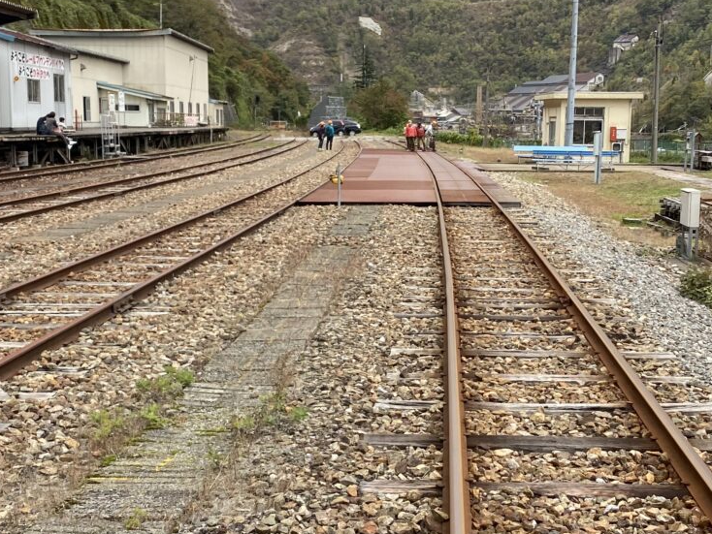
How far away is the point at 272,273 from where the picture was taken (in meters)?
11.6

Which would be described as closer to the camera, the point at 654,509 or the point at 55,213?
the point at 654,509

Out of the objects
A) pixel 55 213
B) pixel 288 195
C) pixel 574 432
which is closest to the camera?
pixel 574 432

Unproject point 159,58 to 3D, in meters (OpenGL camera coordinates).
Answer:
(-12.25, 13.09, -60.55)

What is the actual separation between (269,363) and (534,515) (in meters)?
3.27

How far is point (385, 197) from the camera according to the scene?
2117 centimetres

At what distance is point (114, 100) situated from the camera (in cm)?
5299

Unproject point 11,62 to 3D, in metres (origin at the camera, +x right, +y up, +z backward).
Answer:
(-13.09, 7.80, -37.12)

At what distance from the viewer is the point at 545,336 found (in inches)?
333

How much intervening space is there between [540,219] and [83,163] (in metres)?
21.1

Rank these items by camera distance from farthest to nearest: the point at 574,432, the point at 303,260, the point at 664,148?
the point at 664,148, the point at 303,260, the point at 574,432

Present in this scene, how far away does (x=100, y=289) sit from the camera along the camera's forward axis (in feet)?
33.5

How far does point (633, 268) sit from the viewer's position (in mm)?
12782

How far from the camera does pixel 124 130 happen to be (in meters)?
41.7

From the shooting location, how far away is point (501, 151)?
171ft

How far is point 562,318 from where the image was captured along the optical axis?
9.21 meters

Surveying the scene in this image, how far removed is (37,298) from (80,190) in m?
12.8

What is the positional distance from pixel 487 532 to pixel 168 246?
9.69 meters

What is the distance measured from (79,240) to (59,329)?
635 centimetres

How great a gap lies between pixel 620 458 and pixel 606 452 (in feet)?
0.41

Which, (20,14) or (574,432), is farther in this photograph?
(20,14)

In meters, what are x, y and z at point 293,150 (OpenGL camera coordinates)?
(-3.11, 5.88, -48.35)
